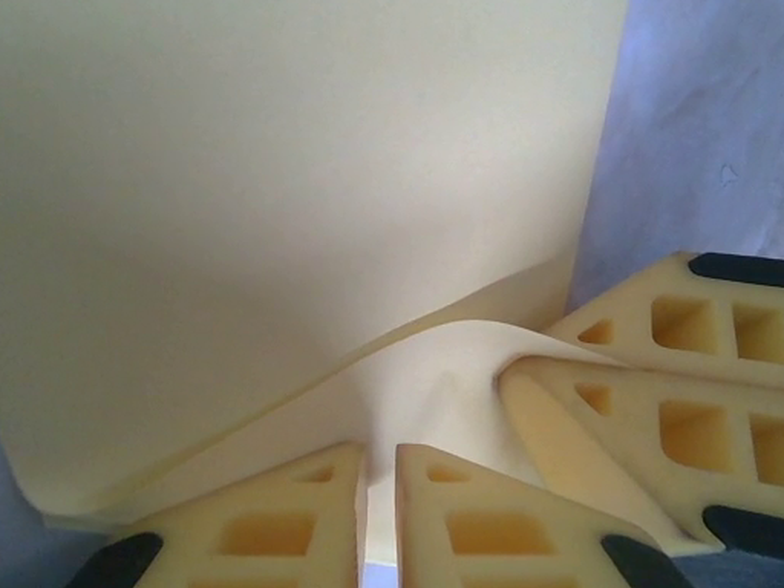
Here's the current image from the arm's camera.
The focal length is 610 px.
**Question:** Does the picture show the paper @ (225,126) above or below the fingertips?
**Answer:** above

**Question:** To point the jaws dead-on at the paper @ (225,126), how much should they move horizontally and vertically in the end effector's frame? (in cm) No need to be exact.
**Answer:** left by 2 centimetres, up by 6 centimetres

